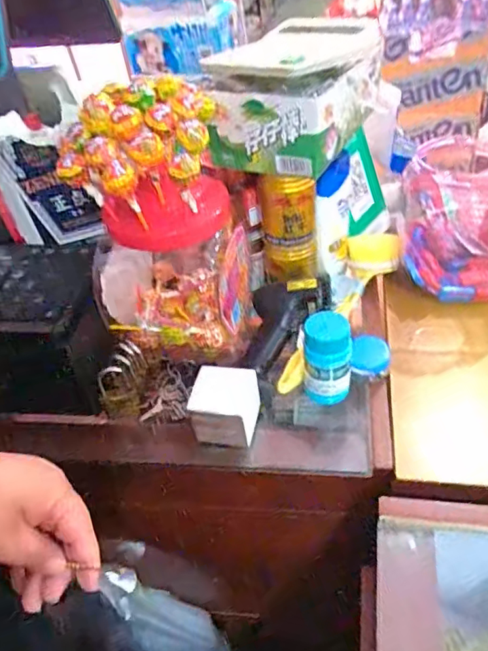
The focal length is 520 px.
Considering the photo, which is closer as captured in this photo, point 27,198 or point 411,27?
point 27,198

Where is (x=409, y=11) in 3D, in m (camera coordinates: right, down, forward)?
(0.655, -1.234, 2.073)

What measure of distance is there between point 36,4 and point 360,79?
35.1 centimetres

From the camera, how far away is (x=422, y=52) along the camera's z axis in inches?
83.32

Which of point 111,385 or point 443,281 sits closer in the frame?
point 111,385

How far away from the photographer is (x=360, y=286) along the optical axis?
2.136ft

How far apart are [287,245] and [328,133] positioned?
0.128 m

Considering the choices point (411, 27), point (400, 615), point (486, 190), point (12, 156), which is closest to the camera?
point (400, 615)

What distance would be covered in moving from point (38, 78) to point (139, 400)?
1.400ft

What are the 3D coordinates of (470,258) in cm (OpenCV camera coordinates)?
(27.8, -8.2, 62.8)

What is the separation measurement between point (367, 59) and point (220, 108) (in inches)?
7.39

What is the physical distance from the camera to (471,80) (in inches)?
85.02

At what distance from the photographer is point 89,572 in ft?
1.182

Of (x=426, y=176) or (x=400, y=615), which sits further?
(x=426, y=176)

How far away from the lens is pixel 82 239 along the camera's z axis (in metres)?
0.569

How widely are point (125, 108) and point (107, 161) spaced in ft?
0.147

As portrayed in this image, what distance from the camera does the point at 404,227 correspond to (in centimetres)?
65.2

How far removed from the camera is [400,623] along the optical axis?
390mm

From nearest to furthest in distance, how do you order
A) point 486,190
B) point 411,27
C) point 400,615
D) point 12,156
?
1. point 400,615
2. point 12,156
3. point 486,190
4. point 411,27

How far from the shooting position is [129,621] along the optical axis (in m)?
0.674

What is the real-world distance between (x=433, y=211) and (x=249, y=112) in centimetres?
26.1

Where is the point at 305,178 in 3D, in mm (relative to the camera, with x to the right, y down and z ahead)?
(64, -151, 538)

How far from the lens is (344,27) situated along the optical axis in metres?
0.578
